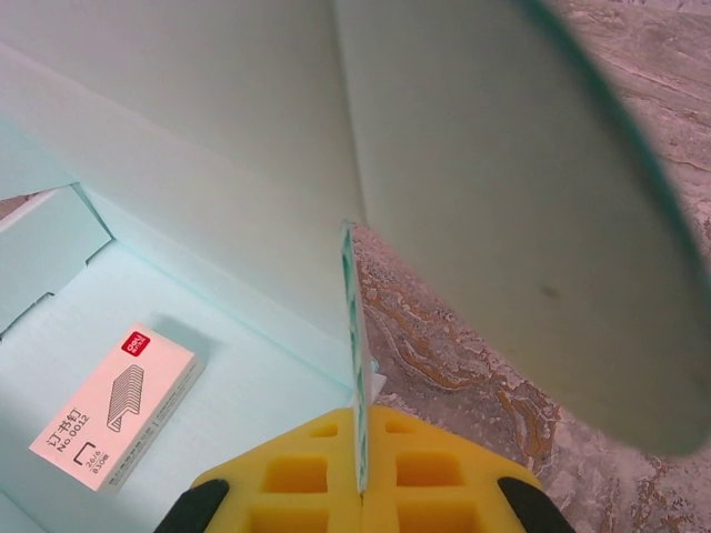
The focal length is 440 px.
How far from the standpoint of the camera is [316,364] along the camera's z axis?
0.18 metres

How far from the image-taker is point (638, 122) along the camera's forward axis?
27.4cm

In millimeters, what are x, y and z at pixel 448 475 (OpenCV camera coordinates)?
(15, 35, 71)

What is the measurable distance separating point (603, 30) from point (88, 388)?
40.0cm

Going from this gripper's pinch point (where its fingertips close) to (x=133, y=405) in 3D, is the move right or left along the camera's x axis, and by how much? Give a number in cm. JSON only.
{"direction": "left", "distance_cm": 8.2}

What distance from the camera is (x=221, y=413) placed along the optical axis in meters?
0.17

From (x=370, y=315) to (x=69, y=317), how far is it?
0.13 metres

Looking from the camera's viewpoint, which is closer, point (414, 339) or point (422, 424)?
point (422, 424)

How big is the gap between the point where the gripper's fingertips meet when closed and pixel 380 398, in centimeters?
8.9

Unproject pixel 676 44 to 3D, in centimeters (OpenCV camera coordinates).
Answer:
(23.7, -16.5, 32.0)

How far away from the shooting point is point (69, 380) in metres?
0.18

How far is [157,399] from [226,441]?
3.1 centimetres

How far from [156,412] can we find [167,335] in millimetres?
40

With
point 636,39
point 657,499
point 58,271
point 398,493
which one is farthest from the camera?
point 636,39

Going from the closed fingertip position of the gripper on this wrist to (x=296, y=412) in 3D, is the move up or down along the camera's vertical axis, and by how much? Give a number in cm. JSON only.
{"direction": "down", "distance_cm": 2.4}

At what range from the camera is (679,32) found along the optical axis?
1.077 ft

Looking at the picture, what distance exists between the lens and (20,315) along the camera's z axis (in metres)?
0.19

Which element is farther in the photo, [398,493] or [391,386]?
[391,386]

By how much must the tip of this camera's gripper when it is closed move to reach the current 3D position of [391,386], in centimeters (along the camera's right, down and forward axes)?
(1.3, 1.5, 8.9)

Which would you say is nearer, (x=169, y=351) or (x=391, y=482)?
(x=391, y=482)

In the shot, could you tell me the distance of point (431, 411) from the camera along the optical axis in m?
0.18

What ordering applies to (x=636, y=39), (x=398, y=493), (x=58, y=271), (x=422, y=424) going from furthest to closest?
(x=636, y=39) > (x=58, y=271) > (x=422, y=424) > (x=398, y=493)

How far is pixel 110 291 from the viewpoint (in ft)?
0.65

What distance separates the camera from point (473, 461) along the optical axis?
68mm

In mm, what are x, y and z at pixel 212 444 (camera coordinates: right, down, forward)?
(-56, 69, 168)

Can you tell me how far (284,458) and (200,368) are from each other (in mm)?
120
